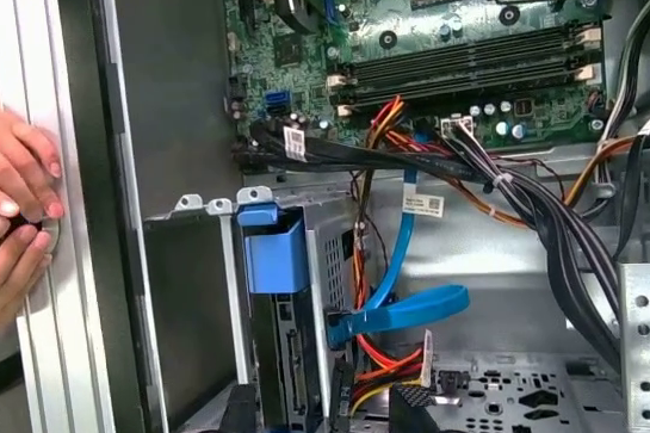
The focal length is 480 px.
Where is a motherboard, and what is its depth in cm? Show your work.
Position in the image: (455, 22)
Edge pixels: (228, 39), (601, 39)
Span in pixels = 601 - 228 = 373 px
Real span: about 24.0 cm
Distance = focal length * real span / span in pixels = 480 * 24.0 / 373 = 30.9 cm
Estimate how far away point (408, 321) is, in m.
0.17
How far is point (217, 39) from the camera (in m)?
0.34
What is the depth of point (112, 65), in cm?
21.6
